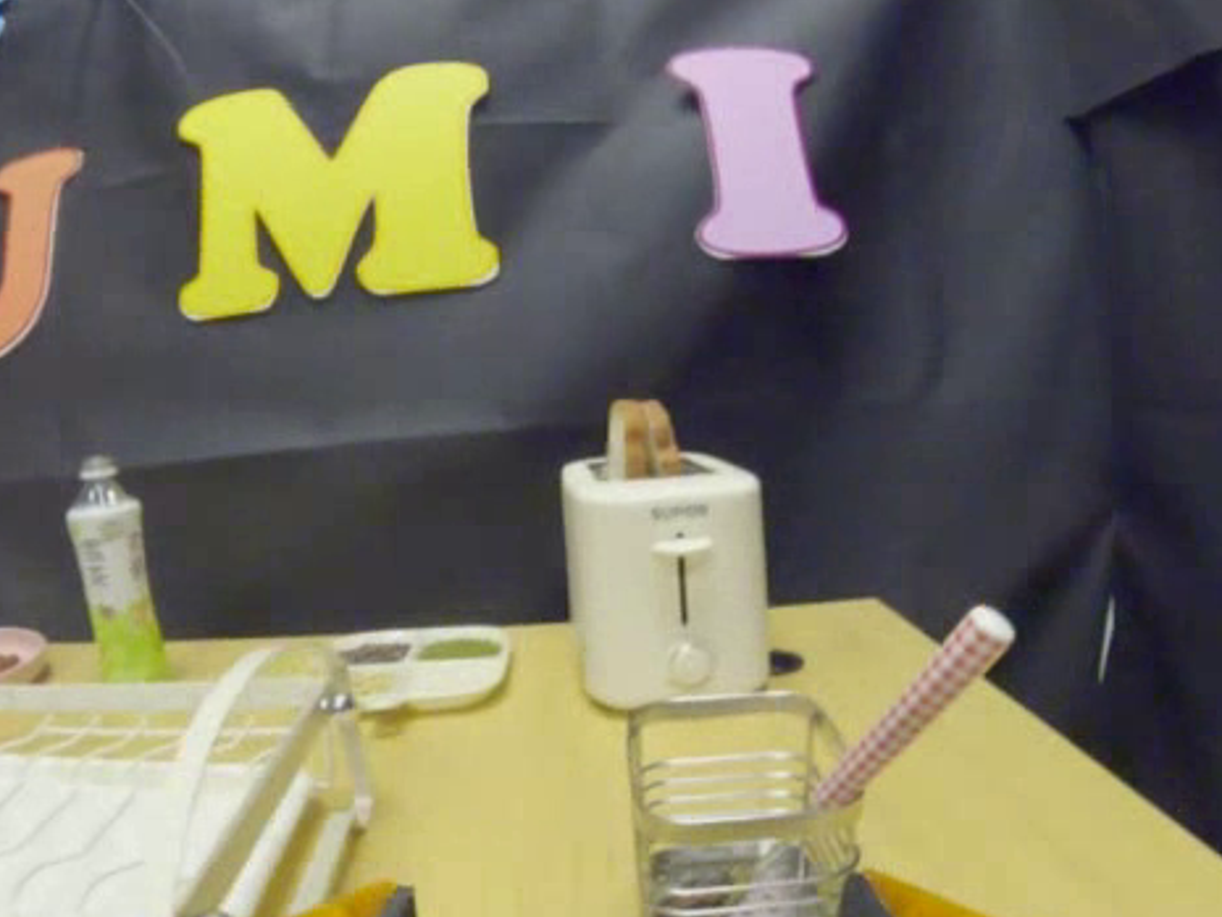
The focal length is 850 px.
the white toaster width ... 13 cm
